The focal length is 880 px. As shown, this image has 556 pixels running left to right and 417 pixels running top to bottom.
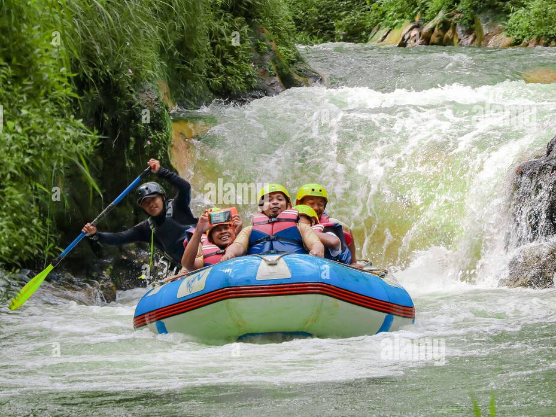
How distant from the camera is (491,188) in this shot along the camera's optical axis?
1016cm

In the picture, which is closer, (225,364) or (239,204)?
(225,364)

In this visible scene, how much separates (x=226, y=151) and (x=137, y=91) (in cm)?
239

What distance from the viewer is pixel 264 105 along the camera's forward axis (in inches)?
508

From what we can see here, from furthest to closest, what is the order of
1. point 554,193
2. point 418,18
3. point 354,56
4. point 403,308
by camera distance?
point 418,18
point 354,56
point 554,193
point 403,308

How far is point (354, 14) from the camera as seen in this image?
25111mm

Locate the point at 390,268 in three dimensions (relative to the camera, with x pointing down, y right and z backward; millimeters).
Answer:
(677, 1269, -10022)

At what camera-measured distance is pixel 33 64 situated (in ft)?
10.6

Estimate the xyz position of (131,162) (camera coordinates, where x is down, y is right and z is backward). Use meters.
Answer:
(-0.49, -1.54, -9.27)

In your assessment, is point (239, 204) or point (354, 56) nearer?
point (239, 204)

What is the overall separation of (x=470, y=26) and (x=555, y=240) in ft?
38.7

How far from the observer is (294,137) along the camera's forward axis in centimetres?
1185

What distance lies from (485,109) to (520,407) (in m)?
8.53

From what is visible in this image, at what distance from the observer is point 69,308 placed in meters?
8.14

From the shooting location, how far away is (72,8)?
6774mm

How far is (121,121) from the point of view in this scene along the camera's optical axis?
358 inches

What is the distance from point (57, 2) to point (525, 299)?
17.9 feet

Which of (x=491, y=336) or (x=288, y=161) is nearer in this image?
(x=491, y=336)

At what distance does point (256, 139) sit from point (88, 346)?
6.05m

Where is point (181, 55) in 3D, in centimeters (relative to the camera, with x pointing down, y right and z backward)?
(-202, -127, -1163)

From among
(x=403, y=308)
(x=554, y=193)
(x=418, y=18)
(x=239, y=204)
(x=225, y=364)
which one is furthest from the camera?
(x=418, y=18)

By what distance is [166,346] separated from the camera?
615 cm

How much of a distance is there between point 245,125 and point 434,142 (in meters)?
2.56
